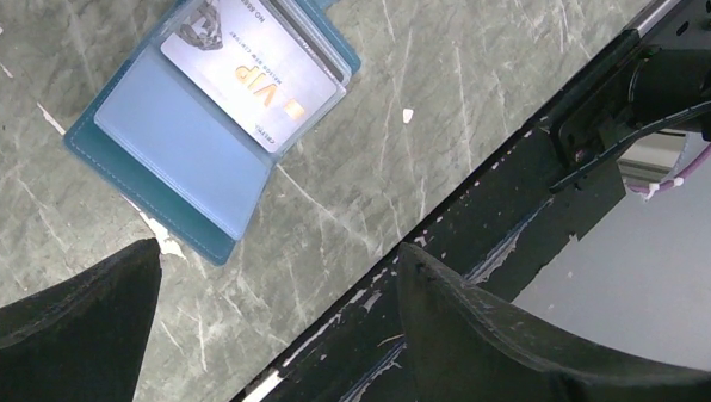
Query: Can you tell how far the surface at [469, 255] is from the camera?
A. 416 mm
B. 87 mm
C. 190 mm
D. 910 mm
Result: A
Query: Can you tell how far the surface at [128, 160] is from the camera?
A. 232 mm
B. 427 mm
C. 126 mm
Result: A
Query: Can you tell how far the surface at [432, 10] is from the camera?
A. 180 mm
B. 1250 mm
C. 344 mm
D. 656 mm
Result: C
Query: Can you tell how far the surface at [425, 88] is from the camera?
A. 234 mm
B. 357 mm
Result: B
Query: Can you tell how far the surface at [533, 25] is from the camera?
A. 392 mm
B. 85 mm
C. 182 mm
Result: A
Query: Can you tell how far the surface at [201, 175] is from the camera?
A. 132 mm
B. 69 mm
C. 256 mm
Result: C
